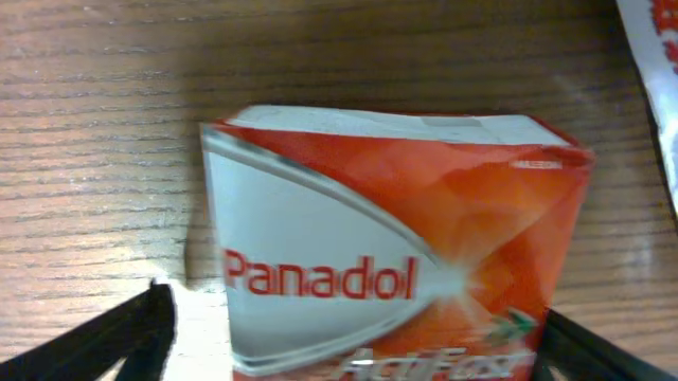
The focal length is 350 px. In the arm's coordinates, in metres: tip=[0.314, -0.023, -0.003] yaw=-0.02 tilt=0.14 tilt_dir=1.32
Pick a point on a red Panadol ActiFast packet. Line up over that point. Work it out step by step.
Red Panadol ActiFast packet: at (394, 216)
Going straight down, the gripper lands at: (334, 290)
Gap right in the picture ≈ 0.010 m
Gap up in the picture ≈ 0.038 m
Picture right, in the arm's axes = (cos(yaw), sin(yaw)) = (cos(-0.02), sin(-0.02)) = (1.000, -0.020)
Picture up, in the arm's axes = (-sin(yaw), cos(yaw)) = (0.020, 1.000)
Move = gap right · picture right + gap up · picture up = 0.010 · (1.000, -0.020) + 0.038 · (0.020, 1.000) = (0.011, 0.038) m
Target = tip + move = (0.314, -0.023) + (0.011, 0.038) = (0.325, 0.015) m
Length of the move = √(0.011² + 0.038²) = 0.040 m
Already lined up (within 0.02 m)? 0.040 ≥ 0.02, so no
